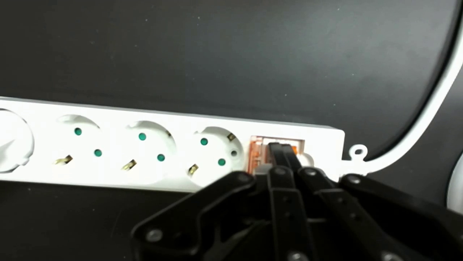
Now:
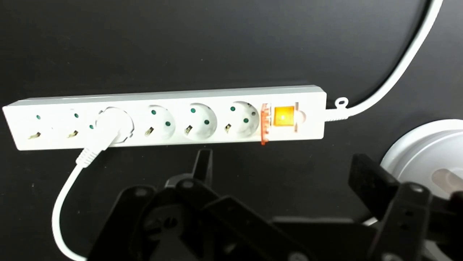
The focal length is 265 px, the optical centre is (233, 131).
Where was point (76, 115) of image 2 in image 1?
out of view
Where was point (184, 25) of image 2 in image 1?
out of view
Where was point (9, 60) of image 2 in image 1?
out of view
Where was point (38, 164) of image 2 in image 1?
out of view
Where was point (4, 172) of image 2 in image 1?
out of view
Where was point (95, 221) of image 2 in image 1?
out of view
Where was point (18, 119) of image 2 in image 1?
out of view
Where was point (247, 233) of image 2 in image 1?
on the gripper
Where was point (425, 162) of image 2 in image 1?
out of view
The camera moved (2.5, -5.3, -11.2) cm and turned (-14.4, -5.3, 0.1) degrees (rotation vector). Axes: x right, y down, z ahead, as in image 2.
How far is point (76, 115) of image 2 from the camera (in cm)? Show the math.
In image 1: out of view, so can't triangulate
Depth by eye ≈ 27.8 cm
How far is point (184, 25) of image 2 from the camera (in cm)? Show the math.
In image 1: out of view, so can't triangulate
Depth by eye ≈ 27.1 cm
